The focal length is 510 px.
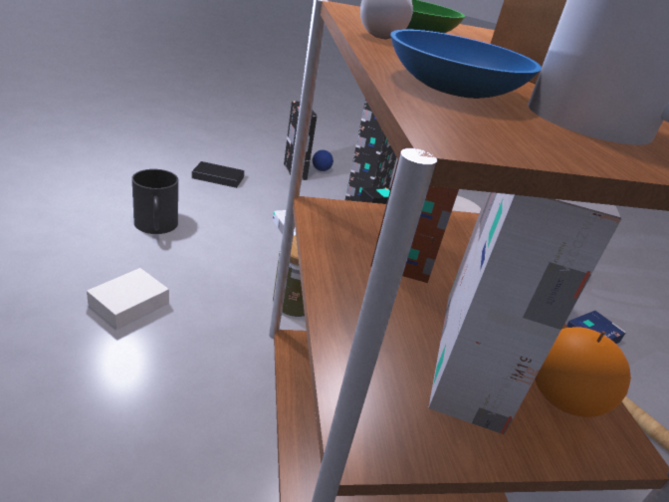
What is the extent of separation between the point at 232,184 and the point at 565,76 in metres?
1.004

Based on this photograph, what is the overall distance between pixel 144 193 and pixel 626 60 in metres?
0.857

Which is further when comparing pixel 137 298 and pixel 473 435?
pixel 137 298

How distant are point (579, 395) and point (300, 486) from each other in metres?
0.348

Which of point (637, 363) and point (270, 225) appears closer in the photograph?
point (637, 363)

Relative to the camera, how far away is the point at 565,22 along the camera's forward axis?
289mm

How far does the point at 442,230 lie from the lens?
0.535 m

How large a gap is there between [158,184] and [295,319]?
41.5 centimetres

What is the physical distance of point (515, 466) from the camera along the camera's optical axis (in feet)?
1.272

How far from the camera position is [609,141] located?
0.947 ft

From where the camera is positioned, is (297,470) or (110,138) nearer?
(297,470)

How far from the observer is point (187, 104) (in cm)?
163.6

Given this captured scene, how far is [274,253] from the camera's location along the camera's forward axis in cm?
102.2

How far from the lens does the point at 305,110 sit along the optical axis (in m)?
0.620

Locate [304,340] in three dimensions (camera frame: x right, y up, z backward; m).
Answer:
(-0.049, -0.141, -0.812)

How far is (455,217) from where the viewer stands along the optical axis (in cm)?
71.9

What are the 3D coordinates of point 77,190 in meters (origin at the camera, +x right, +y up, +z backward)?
(-0.546, 0.128, -1.092)
